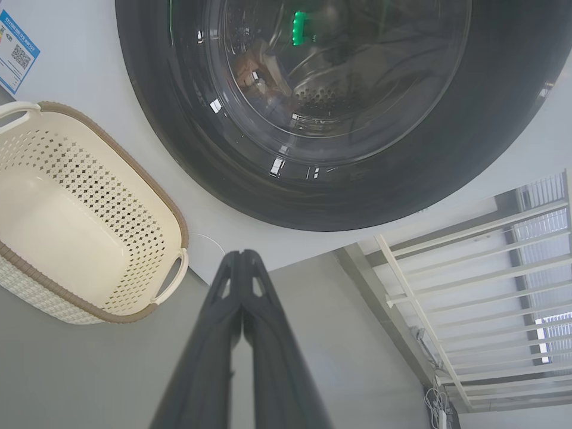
farther target (the point at <345, 290>, the point at <211, 43>):
The point at <345, 290>.
viewer distance to the point at <134, 367>:
0.428 m.
estimated 3D distance, the point at <313, 301> to the point at <345, 290>:
0.409 m.
the point at <495, 297> distance from the point at <34, 241>:
1.890 m.
the point at <495, 297> compared to the point at <313, 301>, nearer:
The point at <313, 301>.
the point at <122, 188> z distance from camera:
0.439 m.
